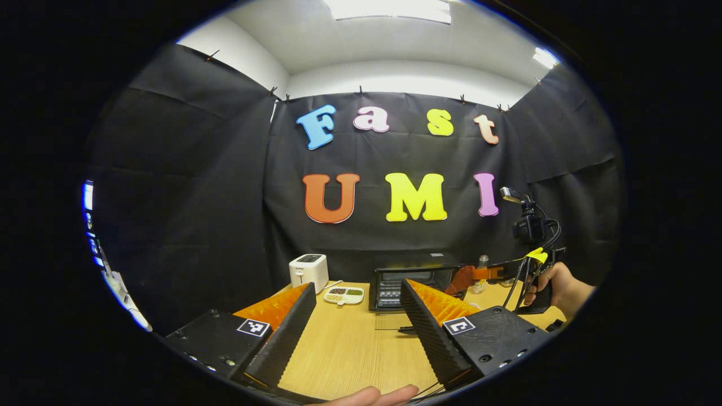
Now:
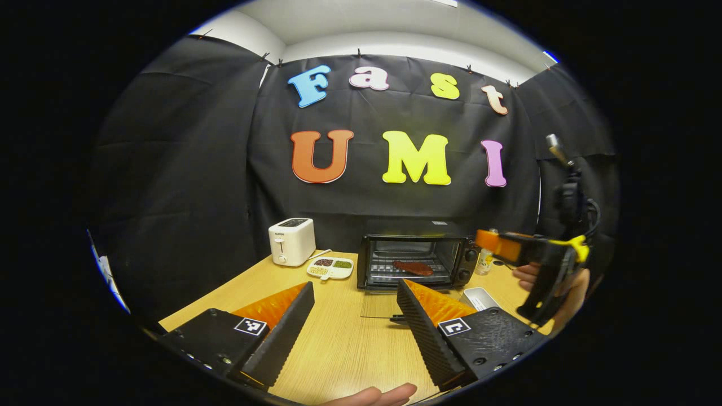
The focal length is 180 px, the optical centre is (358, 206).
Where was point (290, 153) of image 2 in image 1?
[303, 195]
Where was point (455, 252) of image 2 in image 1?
[450, 278]
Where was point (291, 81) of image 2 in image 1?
[299, 121]
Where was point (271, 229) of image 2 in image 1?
[291, 264]
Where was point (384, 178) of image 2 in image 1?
[388, 217]
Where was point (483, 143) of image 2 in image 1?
[475, 177]
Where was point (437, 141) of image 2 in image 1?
[434, 179]
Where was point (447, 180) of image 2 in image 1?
[443, 215]
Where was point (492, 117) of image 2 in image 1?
[484, 148]
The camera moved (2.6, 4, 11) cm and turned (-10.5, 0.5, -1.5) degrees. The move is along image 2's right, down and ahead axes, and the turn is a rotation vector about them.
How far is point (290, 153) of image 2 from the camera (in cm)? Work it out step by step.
Match in image 1: (303, 195)
Lens distortion: too large to triangulate
Depth ~ 81.1 cm
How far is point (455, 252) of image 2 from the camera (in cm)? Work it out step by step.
Match in image 1: (450, 278)
Lens distortion: too large to triangulate
Depth ~ 42.5 cm
